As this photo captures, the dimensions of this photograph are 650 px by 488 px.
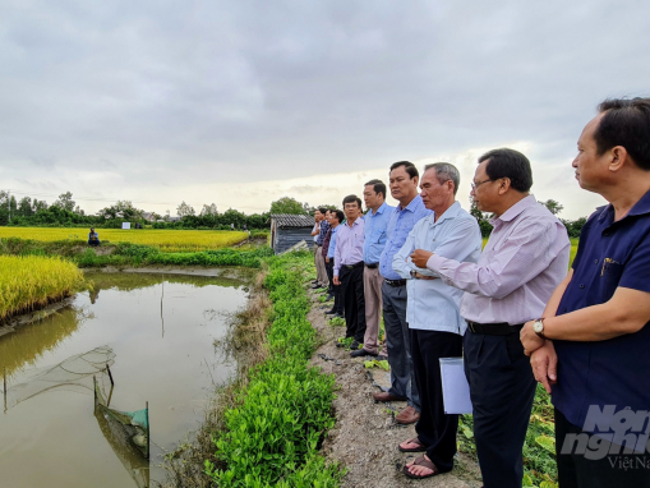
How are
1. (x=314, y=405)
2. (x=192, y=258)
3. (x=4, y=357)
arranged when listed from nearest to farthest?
(x=314, y=405)
(x=4, y=357)
(x=192, y=258)

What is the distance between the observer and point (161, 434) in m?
3.92

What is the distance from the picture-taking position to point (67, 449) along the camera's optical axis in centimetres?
358

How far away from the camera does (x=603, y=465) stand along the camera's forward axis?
4.18 ft

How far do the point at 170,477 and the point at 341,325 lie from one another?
121 inches

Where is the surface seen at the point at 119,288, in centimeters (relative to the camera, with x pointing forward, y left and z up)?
(1268, 715, -153)

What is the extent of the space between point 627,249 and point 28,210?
75.2 meters

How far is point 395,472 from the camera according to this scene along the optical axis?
2.36 meters

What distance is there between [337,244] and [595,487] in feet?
13.1

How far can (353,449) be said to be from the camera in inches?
107

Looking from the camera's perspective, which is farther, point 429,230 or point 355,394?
point 355,394

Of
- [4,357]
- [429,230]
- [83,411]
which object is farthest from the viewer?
[4,357]

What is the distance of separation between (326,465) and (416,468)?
68 centimetres

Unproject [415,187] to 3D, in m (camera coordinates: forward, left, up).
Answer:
(3.25, -0.72, 0.46)

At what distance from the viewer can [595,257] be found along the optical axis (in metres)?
1.38

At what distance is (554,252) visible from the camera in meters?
1.75

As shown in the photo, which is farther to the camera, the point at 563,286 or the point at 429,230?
the point at 429,230

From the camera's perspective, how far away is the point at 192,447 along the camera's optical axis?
337 centimetres

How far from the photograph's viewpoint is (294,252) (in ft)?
52.2

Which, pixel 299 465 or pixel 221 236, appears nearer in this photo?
pixel 299 465

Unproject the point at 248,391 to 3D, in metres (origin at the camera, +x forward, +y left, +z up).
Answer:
(3.49, 0.72, -1.36)

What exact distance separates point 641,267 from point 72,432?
192 inches

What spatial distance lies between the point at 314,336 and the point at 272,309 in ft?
7.26
